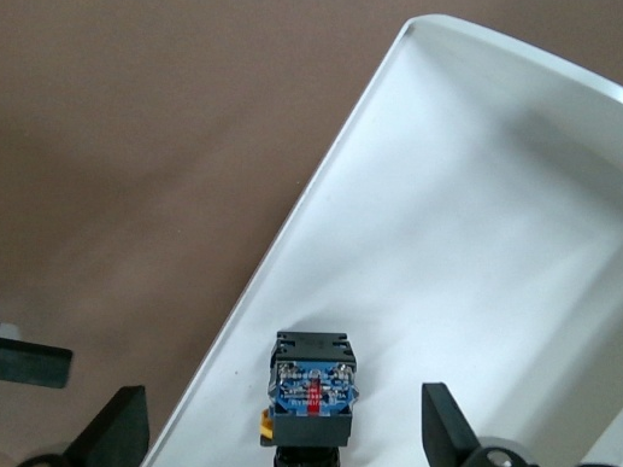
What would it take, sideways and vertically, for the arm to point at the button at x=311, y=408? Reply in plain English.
For a straight-on approach to the button at x=311, y=408, shift the end effector 0.010 meters to the right and 0.017 meters down.
